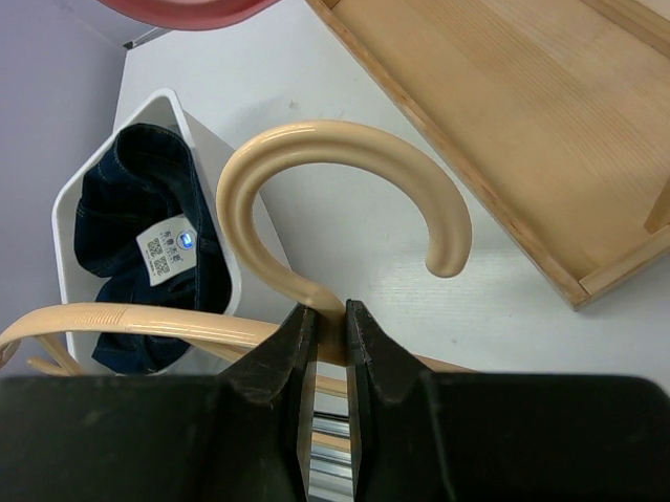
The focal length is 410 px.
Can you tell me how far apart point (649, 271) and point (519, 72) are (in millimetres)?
254

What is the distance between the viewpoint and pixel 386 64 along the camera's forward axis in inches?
22.11

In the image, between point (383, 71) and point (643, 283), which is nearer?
point (643, 283)

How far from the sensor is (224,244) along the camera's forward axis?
0.410m

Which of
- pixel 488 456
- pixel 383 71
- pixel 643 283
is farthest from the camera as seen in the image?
pixel 383 71

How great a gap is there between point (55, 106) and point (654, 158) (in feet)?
3.294

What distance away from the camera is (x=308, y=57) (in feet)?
2.121

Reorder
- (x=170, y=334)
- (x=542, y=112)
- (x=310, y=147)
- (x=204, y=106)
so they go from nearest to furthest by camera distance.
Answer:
(x=310, y=147) < (x=170, y=334) < (x=542, y=112) < (x=204, y=106)

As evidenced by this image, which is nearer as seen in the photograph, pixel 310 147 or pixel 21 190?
pixel 310 147

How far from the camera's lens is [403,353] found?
9.2 cm

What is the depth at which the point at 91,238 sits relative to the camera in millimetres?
487

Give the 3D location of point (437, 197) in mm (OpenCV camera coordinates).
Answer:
(25, -13, 101)

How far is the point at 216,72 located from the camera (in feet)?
2.465

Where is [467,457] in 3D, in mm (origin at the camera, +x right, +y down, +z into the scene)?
(10, 15, 31)

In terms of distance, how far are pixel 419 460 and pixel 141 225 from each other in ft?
1.683

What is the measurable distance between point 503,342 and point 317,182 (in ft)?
1.043

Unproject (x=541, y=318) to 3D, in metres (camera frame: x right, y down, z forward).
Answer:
(0.207, 0.067, 0.412)

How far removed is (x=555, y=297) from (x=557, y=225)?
72 mm

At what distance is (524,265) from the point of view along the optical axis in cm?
43.1

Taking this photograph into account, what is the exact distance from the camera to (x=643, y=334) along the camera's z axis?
370 millimetres

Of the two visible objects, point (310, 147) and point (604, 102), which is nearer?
point (310, 147)

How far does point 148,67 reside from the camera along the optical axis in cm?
87.2

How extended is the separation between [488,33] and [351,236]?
30.0 centimetres
